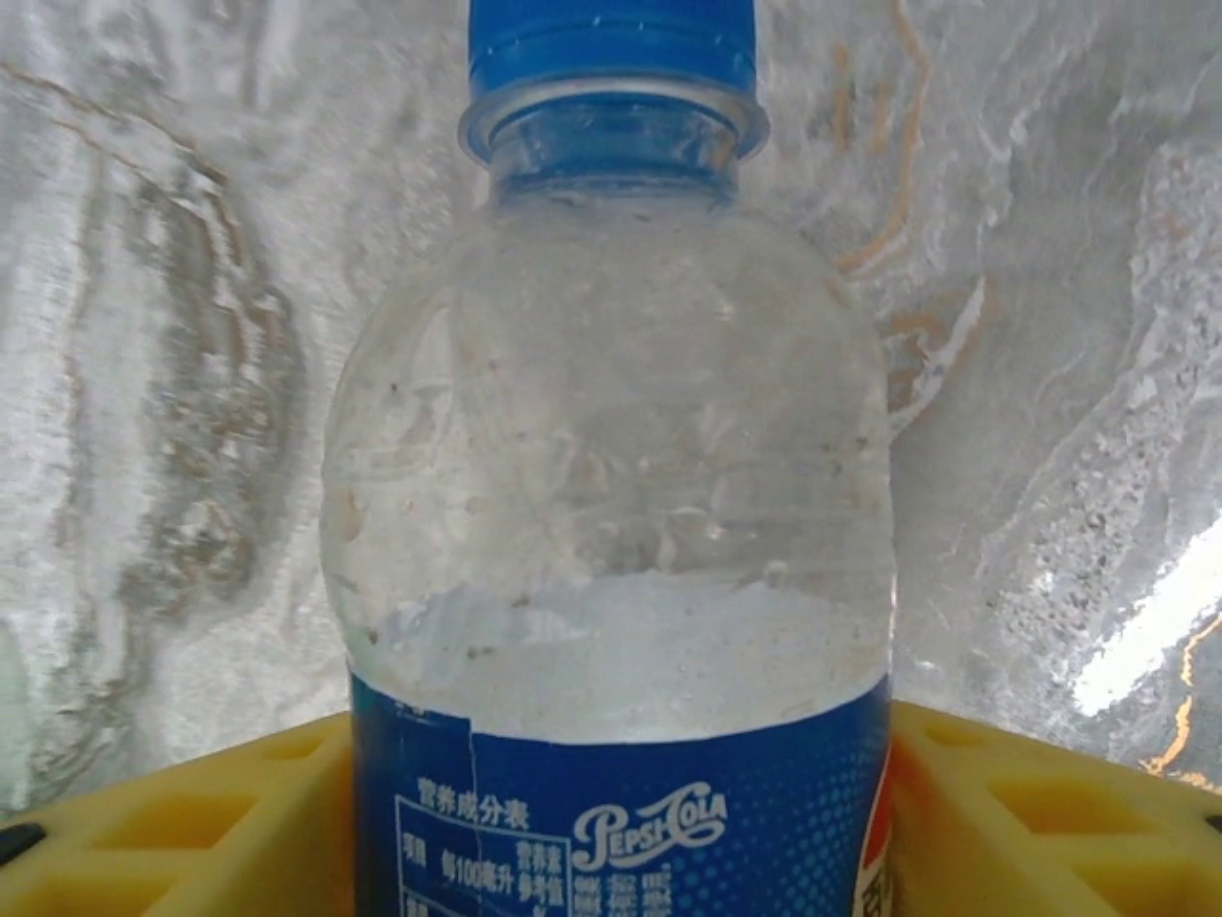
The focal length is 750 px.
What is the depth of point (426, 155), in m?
0.153
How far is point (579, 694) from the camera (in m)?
0.061
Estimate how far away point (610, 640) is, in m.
0.062
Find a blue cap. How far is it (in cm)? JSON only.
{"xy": [524, 39], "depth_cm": 7.2}
